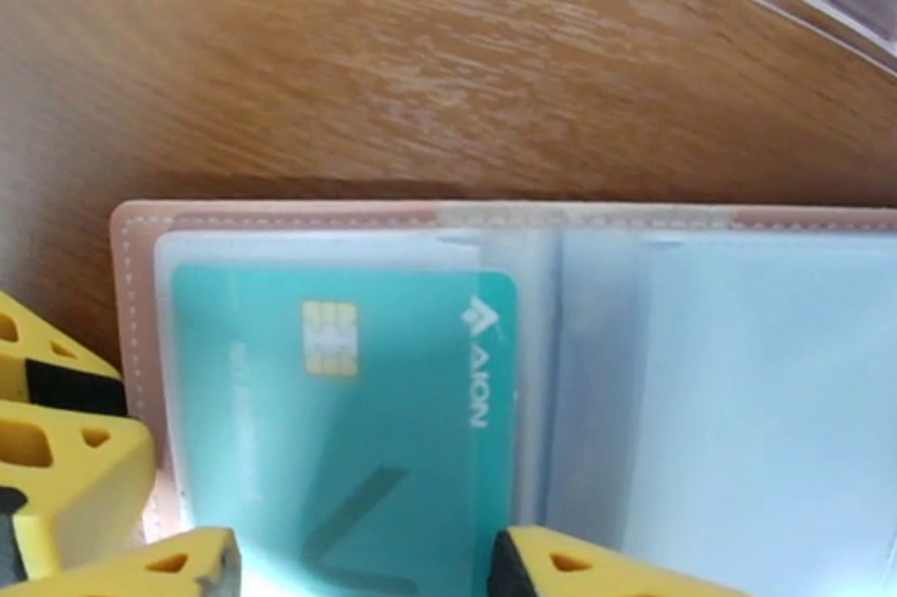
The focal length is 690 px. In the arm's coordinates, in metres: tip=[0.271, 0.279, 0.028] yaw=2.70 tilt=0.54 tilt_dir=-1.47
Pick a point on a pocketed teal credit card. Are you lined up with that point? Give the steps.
Pocketed teal credit card: pixel (353, 440)
Where the gripper would land: (417, 517)
Gap right in the image ≈ -0.010 m
Gap up in the image ≈ 0.013 m
Image right, in the arm's axes = (cos(yaw), sin(yaw)) = (cos(2.70), sin(2.70)) = (-0.904, 0.427)
Image up, in the arm's axes = (-sin(yaw), cos(yaw)) = (-0.427, -0.904)
Move = gap right · image right + gap up · image up = -0.010 · (-0.904, 0.427) + 0.013 · (-0.427, -0.904) = (0.003, -0.016) m
Goal = tip + move = (0.271, 0.279) + (0.003, -0.016) = (0.274, 0.263) m
Length of the move = √(0.003² + (-0.016)²) = 0.016 m
Lined up (within 0.02 m)? 0.016 < 0.02, so yes
